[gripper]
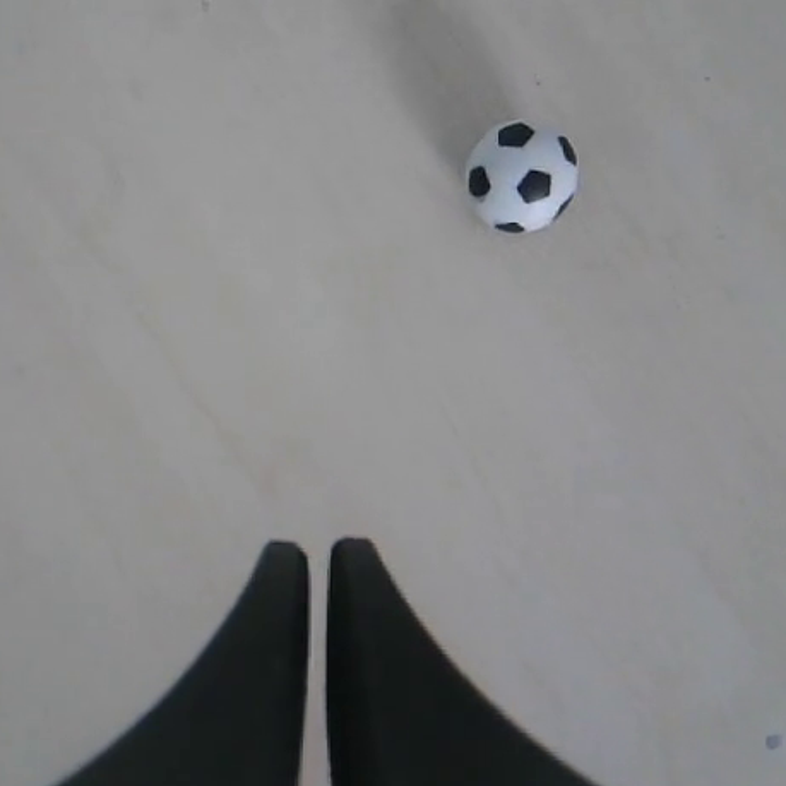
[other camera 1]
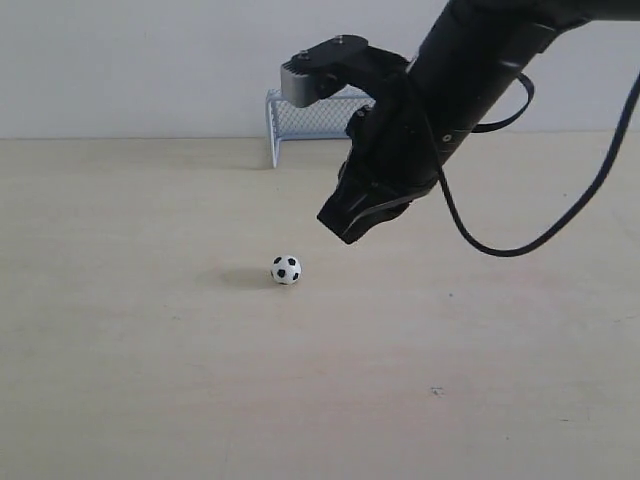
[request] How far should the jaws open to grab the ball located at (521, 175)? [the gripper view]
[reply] 0.035 m.
